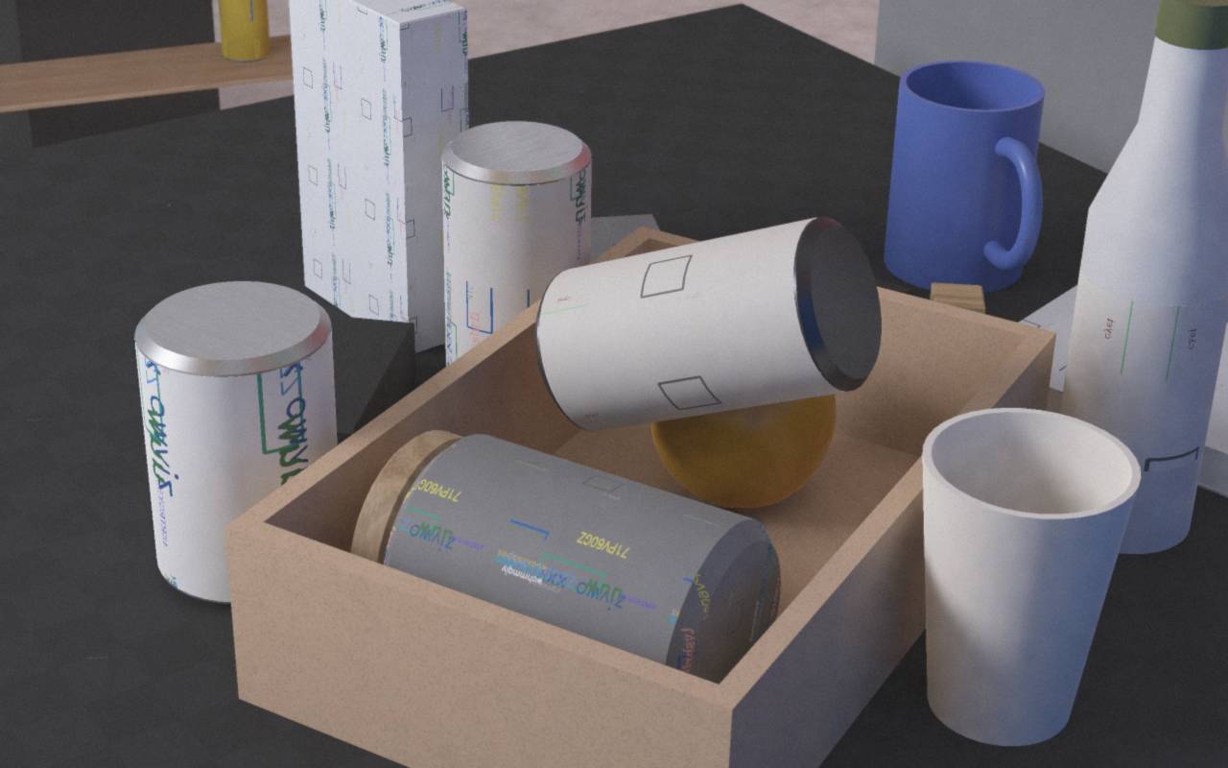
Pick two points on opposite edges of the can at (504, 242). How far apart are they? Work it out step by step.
Physical size ≈ 6.4 cm
Edges: (444, 244), (589, 241)
Size in pixels = √((589 - 444)² + (244 - 241)²) = 145 px
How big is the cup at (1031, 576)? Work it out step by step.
Physical size ≈ 12.0 cm
Edges: (1031, 409), (1031, 743)
Size in pixels = 743 - 409 = 334 px
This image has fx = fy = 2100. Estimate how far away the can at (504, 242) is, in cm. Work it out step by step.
Distance = focal length · physical size / size in pixels = 2100 · 6.4 / 145 = 92.7 cm
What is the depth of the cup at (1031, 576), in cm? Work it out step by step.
Distance = focal length · physical size / size in pixels = 2100 · 12.0 / 334 = 75.4 cm
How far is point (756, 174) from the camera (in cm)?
121.5
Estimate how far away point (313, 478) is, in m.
0.768
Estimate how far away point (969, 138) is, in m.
1.042
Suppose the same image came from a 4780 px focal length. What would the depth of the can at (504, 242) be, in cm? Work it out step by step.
Distance = focal length · physical size / size in pixels = 4780 · 6.4 / 145 = 211.0 cm
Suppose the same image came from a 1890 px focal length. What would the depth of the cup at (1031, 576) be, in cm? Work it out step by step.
Distance = focal length · physical size / size in pixels = 1890 · 12.0 / 334 = 67.9 cm
